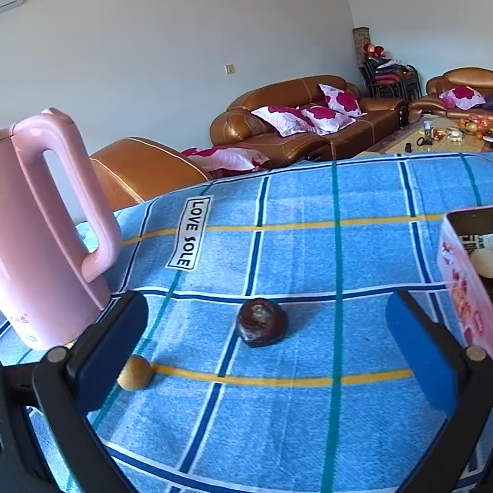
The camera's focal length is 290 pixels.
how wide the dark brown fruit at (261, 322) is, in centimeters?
3.8 centimeters

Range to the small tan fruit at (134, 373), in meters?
0.166 meters

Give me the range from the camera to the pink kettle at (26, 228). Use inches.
7.5 inches

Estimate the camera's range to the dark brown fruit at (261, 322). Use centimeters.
19.2 centimeters

